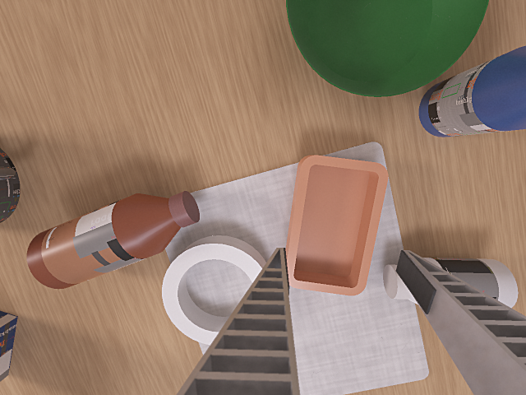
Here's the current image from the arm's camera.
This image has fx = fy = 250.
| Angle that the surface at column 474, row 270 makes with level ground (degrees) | 57° |
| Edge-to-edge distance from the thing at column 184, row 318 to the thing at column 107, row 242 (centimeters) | 1.3 cm |
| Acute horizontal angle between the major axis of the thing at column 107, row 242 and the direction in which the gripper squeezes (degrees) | 22° |
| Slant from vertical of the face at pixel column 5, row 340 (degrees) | 0° |
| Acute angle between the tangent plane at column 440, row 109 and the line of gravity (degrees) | 0° |
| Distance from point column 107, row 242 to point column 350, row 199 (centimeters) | 21.3 cm |
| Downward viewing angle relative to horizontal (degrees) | 80° |
